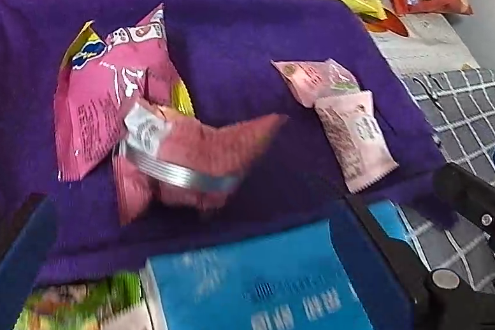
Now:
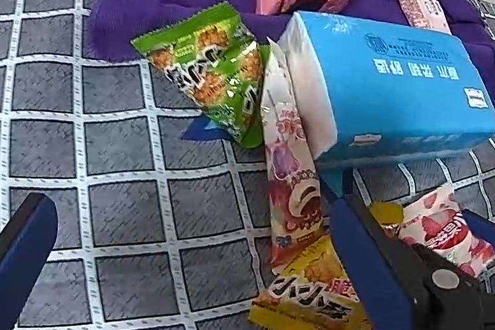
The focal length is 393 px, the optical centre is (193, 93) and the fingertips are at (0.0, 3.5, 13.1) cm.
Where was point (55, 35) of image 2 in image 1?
out of view
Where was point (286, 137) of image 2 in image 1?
out of view
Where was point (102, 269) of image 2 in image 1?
out of view
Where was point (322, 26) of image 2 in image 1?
[181, 291]
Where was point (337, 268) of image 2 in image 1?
out of view
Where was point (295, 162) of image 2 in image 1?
out of view
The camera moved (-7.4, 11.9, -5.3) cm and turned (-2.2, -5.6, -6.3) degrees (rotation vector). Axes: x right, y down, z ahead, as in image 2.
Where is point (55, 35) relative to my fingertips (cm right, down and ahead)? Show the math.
In image 1: out of view, so can't triangulate
Estimated depth ≈ 23.9 cm
Right of the camera ≈ -8.9 cm
Down from the camera ≈ -3.7 cm
Offset = (right, down, depth) - fingertips = (-8.9, -3.7, 23.9) - (0.0, 3.5, 13.1) = (-8.9, -7.2, 10.8) cm
If I closed now, would that point be between the fingertips? no
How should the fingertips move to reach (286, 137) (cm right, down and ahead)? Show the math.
In image 1: out of view, so can't triangulate
Estimated depth ≈ 19.8 cm
Right of the camera = (x - centre x) * depth / focal length = (286 - 193) * 19.8 / 393 = 4.7 cm
Down from the camera = (y - centre y) * depth / focal length = (137 - 93) * 19.8 / 393 = 2.2 cm
Offset = (right, down, depth) - fingertips = (4.7, 2.2, 19.8) - (0.0, 3.5, 13.1) = (4.7, -1.3, 6.7) cm
If I closed now, would that point be between the fingertips? no
